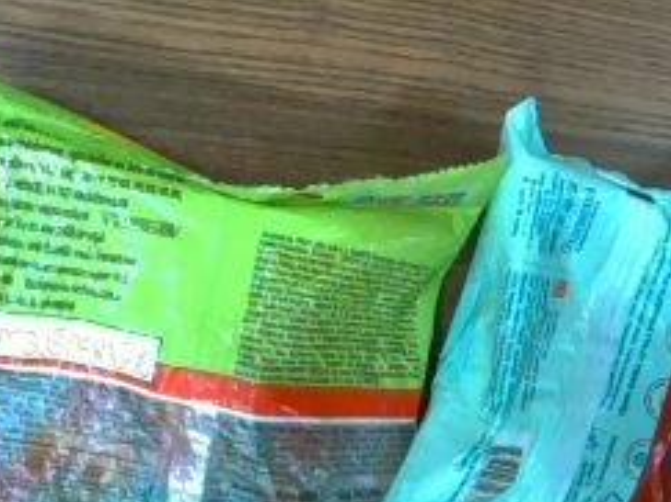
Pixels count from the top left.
Input: What's the distance to pixel <658, 216> from the camera position? Round it.
Output: Close to 0.25 meters.
Input: What's the distance to pixel <252, 37> from the camera position? Round it.
Output: Close to 0.26 meters.
Input: What's the distance to pixel <454, 56> from the camera position? Round it.
Output: Close to 0.27 meters.
Input: What's the distance to pixel <407, 387> from the camera position? Round it.
Output: Close to 0.25 meters.
Input: What's the distance to pixel <86, 489> from the camera position? Round it.
Output: Close to 0.24 meters.
Input: What's the distance to pixel <349, 481> from the camera position? Round it.
Output: Close to 0.25 meters.
Input: What's the camera's distance to pixel <346, 415>? Round it.
Output: Around 0.25 meters.
